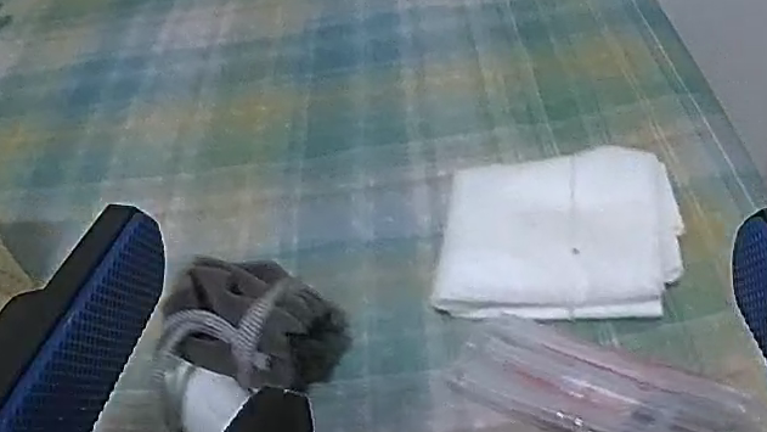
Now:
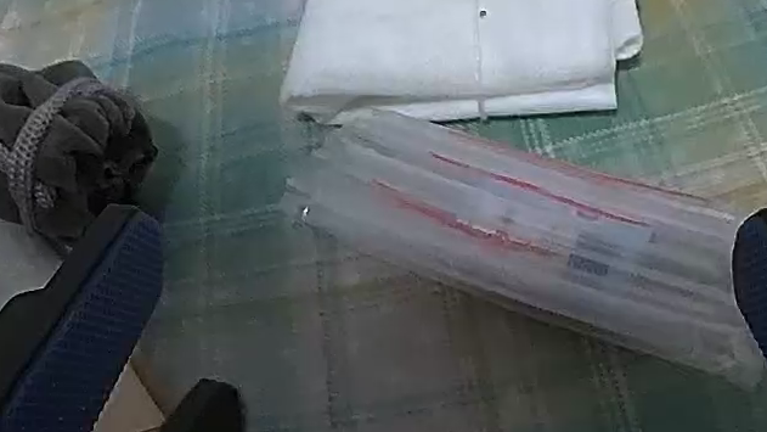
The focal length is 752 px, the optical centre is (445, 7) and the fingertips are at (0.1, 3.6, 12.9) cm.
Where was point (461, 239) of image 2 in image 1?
[560, 400]
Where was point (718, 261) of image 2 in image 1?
[726, 414]
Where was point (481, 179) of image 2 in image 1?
[574, 362]
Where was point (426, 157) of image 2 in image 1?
[538, 347]
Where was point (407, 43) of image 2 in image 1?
[523, 267]
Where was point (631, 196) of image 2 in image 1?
[671, 375]
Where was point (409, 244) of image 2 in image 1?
[526, 402]
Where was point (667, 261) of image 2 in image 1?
[693, 417]
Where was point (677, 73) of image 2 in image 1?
[705, 290]
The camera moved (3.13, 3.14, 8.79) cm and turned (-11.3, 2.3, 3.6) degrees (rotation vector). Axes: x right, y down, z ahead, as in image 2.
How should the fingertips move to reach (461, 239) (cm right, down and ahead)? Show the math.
In image 1: (560, 400)
Lens distortion: too large to triangulate
Depth ~ 14.9 cm
Right of the camera = (x - centre x) * depth / focal length = (461 - 445) * 14.9 / 752 = 0.3 cm
Down from the camera = (y - centre y) * depth / focal length = (239 - 7) * 14.9 / 752 = 4.6 cm
From the fingertips = (right, down, depth) - fingertips = (0.3, 4.6, 14.9) - (0.1, 3.6, 12.9) = (0.2, 1.0, 2.0) cm
Would closing now pinch that exact spot? no
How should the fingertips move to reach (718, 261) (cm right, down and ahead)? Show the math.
In image 1: (726, 414)
Lens distortion: too large to triangulate
Depth ~ 14.1 cm
Right of the camera ~ 5.6 cm
Down from the camera ~ 5.2 cm
From the fingertips = (right, down, depth) - fingertips = (5.6, 5.2, 14.1) - (0.1, 3.6, 12.9) = (5.5, 1.6, 1.2) cm
Would closing now pinch that exact spot? no
